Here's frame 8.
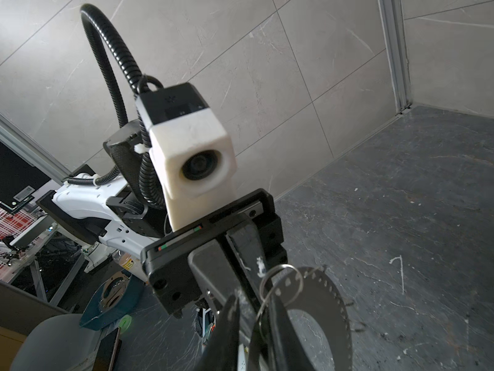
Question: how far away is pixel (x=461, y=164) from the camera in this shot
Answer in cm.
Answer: 43.7 cm

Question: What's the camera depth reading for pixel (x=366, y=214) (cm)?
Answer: 48.4 cm

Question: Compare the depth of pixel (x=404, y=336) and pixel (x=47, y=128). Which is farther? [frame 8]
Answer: Pixel (x=47, y=128)

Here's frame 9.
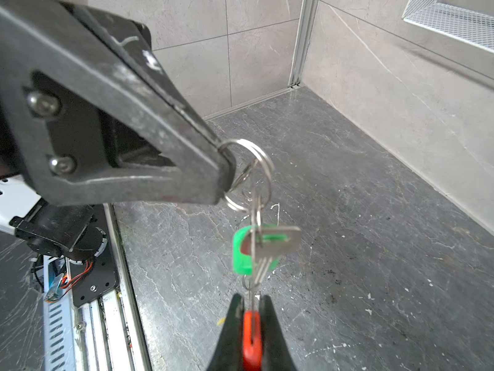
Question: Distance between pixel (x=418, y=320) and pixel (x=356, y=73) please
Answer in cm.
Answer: 59.8 cm

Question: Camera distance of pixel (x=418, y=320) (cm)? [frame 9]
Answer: 35.6 cm

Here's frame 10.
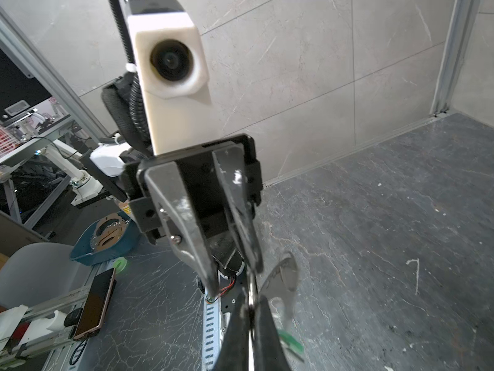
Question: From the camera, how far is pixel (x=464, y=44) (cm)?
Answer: 56.1 cm

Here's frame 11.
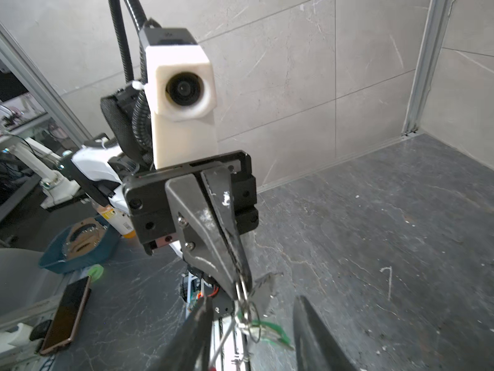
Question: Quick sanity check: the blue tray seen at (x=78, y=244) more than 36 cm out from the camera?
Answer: Yep

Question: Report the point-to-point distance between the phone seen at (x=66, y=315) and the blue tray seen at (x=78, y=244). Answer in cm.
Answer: 24.2 cm

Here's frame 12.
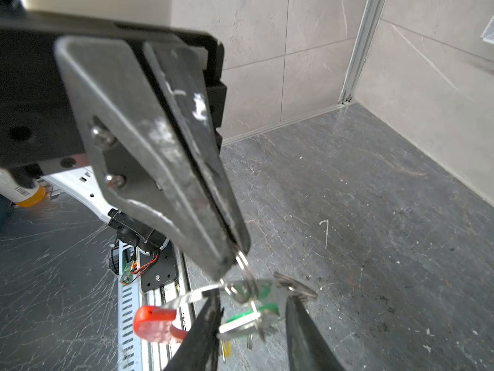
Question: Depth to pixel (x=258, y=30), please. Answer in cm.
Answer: 56.3 cm

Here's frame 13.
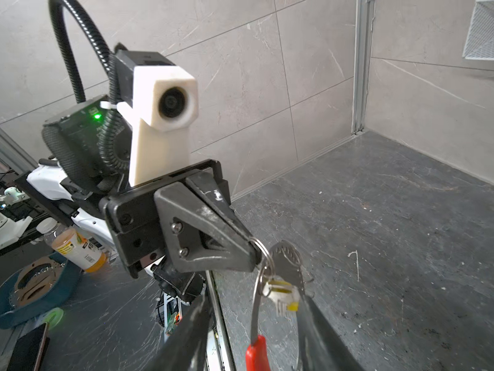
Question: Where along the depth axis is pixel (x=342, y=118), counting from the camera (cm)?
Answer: 82.2 cm

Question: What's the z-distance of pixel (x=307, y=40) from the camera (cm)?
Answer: 63.4 cm

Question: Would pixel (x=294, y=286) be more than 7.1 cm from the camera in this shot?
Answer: Yep

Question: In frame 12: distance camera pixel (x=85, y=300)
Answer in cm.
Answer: 42.0 cm

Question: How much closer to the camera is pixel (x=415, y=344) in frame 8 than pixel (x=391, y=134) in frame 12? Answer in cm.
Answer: 34.6 cm

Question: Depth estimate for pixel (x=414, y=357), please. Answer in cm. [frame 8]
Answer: 29.1 cm

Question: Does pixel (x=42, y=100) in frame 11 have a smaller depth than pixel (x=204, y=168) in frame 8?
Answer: Nope

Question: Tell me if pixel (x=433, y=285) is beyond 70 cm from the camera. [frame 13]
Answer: Nope

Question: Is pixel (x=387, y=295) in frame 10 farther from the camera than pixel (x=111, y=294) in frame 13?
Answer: Nope

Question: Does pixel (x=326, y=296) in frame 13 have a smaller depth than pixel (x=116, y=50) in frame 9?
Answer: Nope

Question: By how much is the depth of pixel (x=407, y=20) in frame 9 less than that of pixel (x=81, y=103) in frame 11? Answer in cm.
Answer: 17.5 cm

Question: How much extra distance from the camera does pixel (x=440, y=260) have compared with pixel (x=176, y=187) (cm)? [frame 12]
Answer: 34.9 cm

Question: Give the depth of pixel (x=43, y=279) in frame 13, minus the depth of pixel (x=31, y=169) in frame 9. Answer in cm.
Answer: 57.6 cm

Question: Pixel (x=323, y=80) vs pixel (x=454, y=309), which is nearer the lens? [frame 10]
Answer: Pixel (x=454, y=309)

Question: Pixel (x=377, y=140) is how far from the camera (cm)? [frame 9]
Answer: 62.3 cm

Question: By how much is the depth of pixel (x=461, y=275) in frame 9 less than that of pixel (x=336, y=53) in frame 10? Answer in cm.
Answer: 16.9 cm

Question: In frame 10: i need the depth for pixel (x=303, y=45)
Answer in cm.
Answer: 54.5 cm

